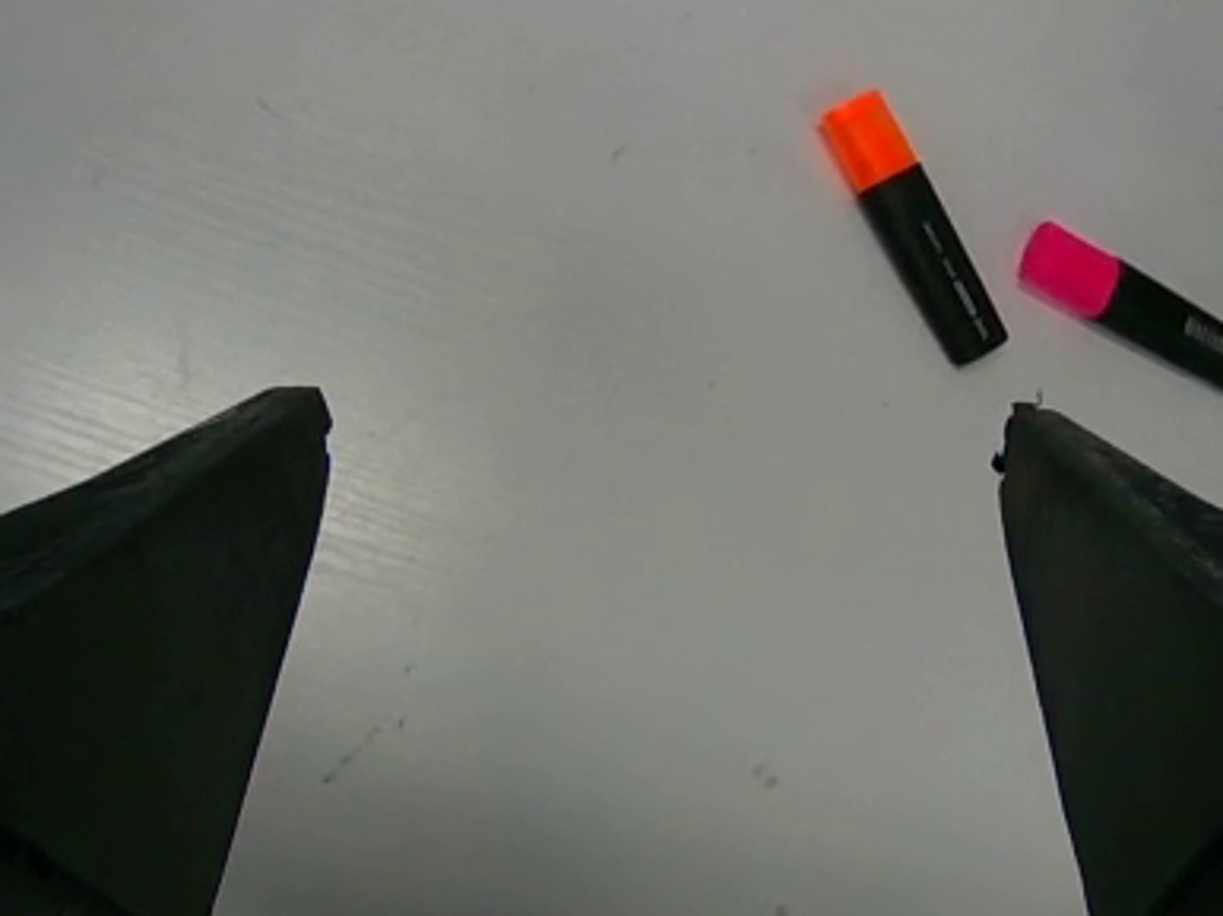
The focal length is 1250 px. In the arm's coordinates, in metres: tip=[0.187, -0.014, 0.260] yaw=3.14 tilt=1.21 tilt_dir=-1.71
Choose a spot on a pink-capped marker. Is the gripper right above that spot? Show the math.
Pink-capped marker: pixel (1069, 274)
Spot straight below the gripper: (422, 574)
Gap right in the picture: about 0.225 m
Gap up in the picture: about 0.113 m
Picture right, in the arm's axes = (cos(yaw), sin(yaw)) = (cos(3.14), sin(3.14)) = (-1.000, 0.002)
Picture up, in the arm's axes = (-sin(yaw), cos(yaw)) = (-0.002, -1.000)
Move = gap right * picture right + gap up * picture up = 0.225 * (-1.000, 0.002) + 0.113 * (-0.002, -1.000) = (-0.225, -0.113) m
Target = tip + move = (0.187, -0.014) + (-0.225, -0.113) = (-0.038, -0.127) m
Distance to move = sqrt((-0.225)^2 + (-0.113)^2) = 0.252 m
Lined up (within 0.02 m)? 0.252 >= 0.02, so no
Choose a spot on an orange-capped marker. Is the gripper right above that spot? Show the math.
Orange-capped marker: pixel (891, 188)
Spot straight below the gripper: (422, 574)
Gap right in the picture: about 0.153 m
Gap up in the picture: about 0.137 m
Picture right, in the arm's axes = (cos(yaw), sin(yaw)) = (cos(3.14), sin(3.14)) = (-1.000, 0.002)
Picture up, in the arm's axes = (-sin(yaw), cos(yaw)) = (-0.002, -1.000)
Move = gap right * picture right + gap up * picture up = 0.153 * (-1.000, 0.002) + 0.137 * (-0.002, -1.000) = (-0.153, -0.137) m
Target = tip + move = (0.187, -0.014) + (-0.153, -0.137) = (0.034, -0.151) m
Distance to move = sqrt((-0.153)^2 + (-0.137)^2) = 0.205 m
Lined up (within 0.02 m)? 0.205 >= 0.02, so no
